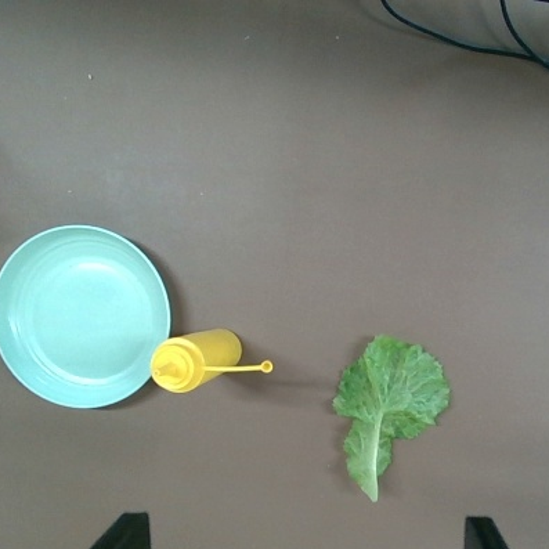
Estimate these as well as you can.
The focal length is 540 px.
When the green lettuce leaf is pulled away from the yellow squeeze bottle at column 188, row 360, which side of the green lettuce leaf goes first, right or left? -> Right.
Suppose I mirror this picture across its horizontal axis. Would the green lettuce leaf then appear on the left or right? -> Right.
